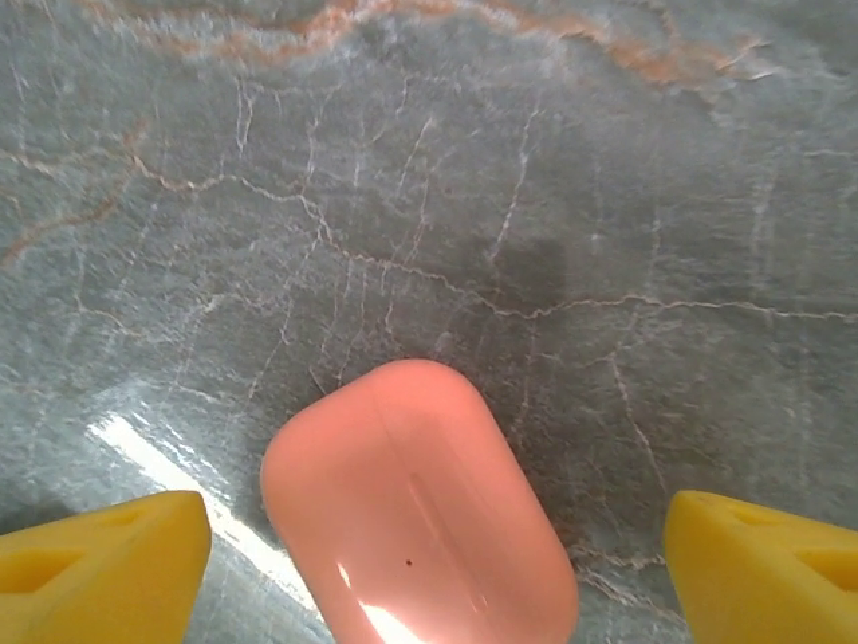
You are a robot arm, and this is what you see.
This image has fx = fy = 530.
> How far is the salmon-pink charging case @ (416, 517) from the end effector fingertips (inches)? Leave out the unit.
0.3
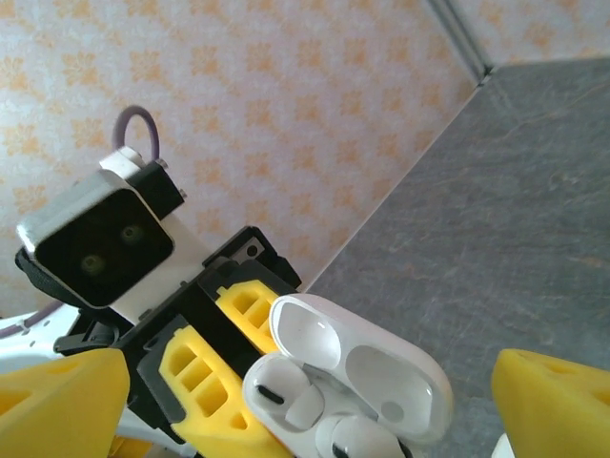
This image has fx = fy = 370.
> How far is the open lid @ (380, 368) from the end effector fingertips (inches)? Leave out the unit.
0.8
